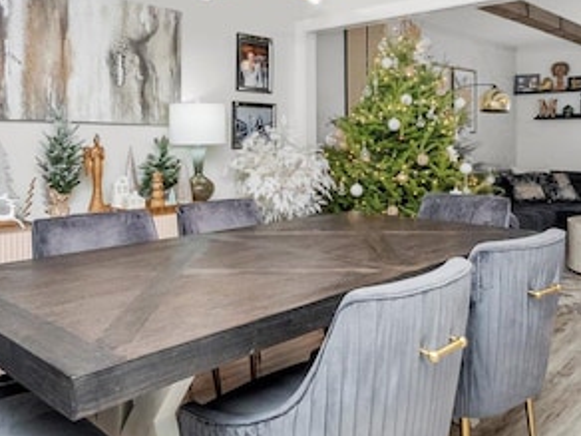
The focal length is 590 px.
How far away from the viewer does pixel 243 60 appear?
432 centimetres

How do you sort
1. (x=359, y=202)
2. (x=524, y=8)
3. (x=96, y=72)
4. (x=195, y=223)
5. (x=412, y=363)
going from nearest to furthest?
(x=412, y=363)
(x=195, y=223)
(x=96, y=72)
(x=359, y=202)
(x=524, y=8)

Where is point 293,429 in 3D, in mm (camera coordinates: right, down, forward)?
(10, 435, 1310)

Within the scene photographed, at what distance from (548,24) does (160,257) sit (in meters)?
5.18

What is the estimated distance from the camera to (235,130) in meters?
4.34

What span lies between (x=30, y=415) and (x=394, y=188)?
2815 millimetres

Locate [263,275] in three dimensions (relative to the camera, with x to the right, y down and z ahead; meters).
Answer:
(-0.08, 0.16, 1.82)

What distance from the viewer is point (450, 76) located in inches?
253

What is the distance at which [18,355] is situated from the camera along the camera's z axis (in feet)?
4.08

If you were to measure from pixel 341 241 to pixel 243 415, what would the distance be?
99 centimetres

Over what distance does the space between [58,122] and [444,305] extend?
275cm

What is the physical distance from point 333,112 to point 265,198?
1792 mm

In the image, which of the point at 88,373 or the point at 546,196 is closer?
the point at 88,373

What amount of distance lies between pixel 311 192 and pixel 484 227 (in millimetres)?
1604

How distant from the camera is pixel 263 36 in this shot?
4.45 meters

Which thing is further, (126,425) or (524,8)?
(524,8)

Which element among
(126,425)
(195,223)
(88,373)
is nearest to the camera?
(88,373)

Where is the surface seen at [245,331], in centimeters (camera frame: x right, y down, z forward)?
(-9, 24, 135)

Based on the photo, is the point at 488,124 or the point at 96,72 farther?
the point at 488,124

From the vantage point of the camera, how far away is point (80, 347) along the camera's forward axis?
1.22 metres

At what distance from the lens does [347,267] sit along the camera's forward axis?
1922mm

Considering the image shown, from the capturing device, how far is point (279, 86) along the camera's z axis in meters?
4.63

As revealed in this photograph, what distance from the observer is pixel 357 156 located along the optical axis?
410cm
